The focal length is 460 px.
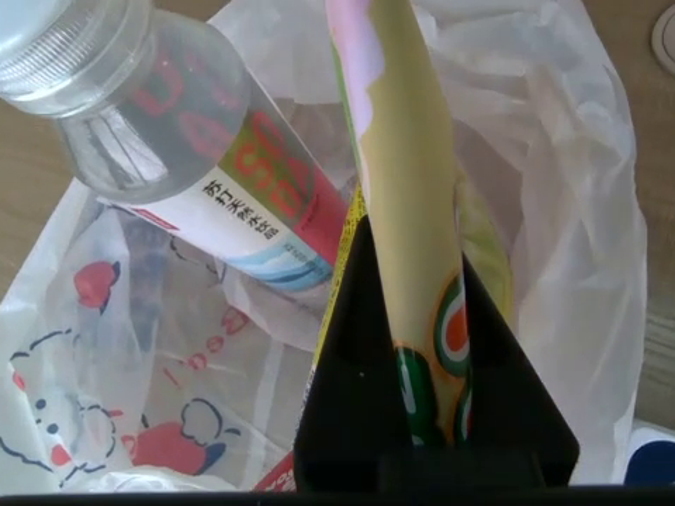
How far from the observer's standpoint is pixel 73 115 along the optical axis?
0.106m

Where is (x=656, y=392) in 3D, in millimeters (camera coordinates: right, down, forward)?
(148, 65, 205)

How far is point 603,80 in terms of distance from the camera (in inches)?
5.16

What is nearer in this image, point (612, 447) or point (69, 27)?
point (69, 27)

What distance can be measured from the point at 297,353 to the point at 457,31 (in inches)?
7.06

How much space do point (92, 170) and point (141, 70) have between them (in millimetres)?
34

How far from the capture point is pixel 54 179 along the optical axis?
0.356 m

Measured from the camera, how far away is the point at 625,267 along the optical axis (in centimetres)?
13.2

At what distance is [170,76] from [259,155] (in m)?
0.035

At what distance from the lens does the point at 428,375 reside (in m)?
0.066

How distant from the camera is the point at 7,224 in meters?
0.358

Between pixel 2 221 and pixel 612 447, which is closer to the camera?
pixel 612 447

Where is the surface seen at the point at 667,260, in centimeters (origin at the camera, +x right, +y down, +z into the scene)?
(16.3, 0.4, 21.6)

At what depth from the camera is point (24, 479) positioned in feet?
0.639

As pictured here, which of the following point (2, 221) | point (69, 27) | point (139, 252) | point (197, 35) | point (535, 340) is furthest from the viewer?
point (2, 221)

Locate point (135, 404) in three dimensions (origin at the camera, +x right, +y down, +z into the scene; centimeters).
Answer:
(-10.5, 7.9, 24.4)

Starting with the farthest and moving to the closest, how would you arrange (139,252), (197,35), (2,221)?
1. (2,221)
2. (139,252)
3. (197,35)

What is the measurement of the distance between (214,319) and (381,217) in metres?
0.224

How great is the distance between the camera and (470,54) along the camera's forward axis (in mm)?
144

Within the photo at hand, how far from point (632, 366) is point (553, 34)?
0.099 metres

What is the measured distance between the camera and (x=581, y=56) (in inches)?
5.11
